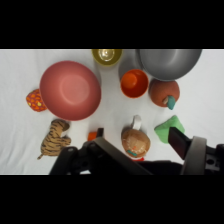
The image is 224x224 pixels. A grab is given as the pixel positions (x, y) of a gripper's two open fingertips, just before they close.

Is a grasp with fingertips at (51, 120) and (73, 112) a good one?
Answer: No

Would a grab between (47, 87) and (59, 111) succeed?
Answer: No

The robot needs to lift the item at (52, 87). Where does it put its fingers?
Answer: [[81, 101], [92, 115]]

